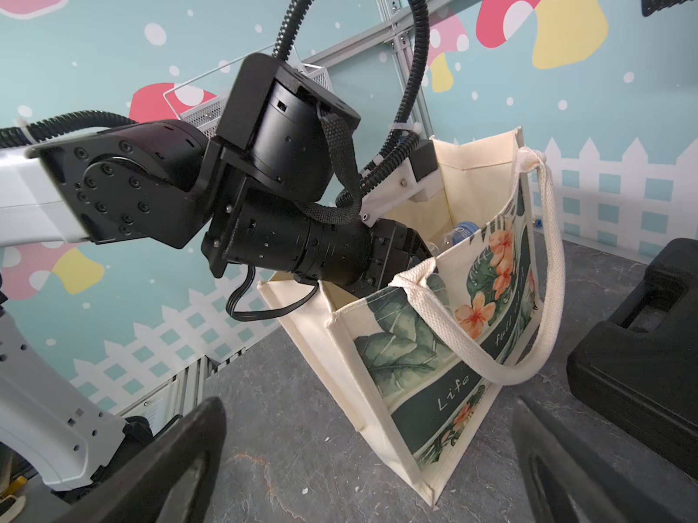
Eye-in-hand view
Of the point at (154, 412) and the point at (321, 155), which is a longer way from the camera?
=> The point at (154, 412) is the farther one.
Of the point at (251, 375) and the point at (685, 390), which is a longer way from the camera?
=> The point at (251, 375) is the farther one.
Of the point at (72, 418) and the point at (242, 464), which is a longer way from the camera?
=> The point at (242, 464) is the farther one.
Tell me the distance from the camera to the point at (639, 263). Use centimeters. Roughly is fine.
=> Maybe 41 cm.
